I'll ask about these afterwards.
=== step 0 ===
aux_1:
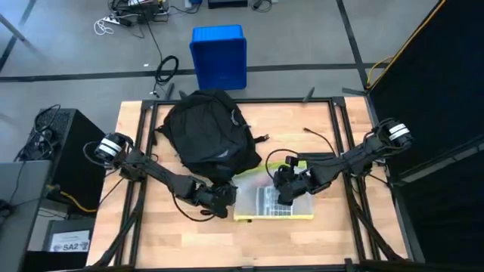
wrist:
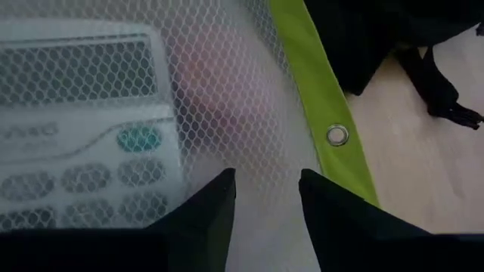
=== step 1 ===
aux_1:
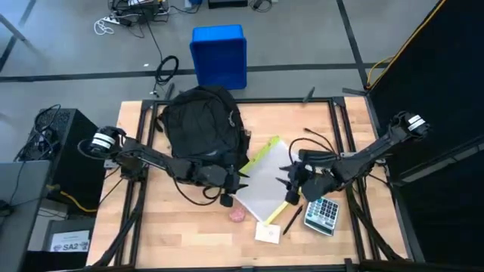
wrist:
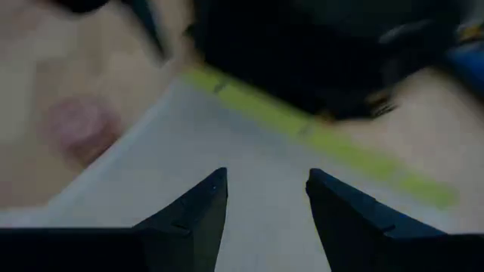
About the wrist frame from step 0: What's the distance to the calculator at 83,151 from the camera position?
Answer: Around 11.3 cm.
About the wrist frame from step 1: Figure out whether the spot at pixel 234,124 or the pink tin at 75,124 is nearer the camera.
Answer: It's the pink tin at 75,124.
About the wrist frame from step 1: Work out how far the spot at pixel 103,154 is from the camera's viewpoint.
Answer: Around 26.5 cm.
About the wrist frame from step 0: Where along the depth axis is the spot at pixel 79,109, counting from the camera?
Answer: 11.5 cm from the camera.
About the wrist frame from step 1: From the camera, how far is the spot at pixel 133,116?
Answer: I'd say 30.0 cm.
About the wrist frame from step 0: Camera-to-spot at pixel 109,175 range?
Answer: Estimated at 11.5 cm.
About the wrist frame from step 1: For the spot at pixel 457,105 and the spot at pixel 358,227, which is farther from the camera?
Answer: The spot at pixel 457,105 is the more distant one.
